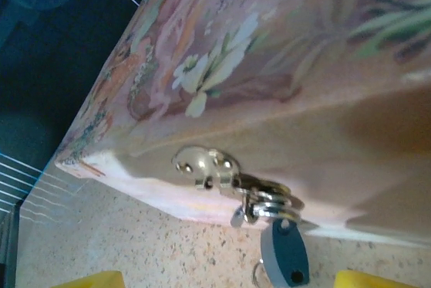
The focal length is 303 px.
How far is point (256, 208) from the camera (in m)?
0.091
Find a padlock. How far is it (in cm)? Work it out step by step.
Location: (284, 256)
Endpoints: (261, 258), (305, 248)
Span in the image = √((305 − 261)² + (258 − 248)²) = 45 px
True span ≈ 1.7 cm
Depth = focal length × true span ÷ span in the image = 303 × 1.7 ÷ 45 = 11.4 cm
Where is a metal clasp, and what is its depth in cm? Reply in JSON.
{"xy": [208, 170], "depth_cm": 8.3}
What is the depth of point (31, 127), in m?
0.635
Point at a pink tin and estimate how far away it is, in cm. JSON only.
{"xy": [300, 55], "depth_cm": 5.8}
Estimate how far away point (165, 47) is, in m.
0.117
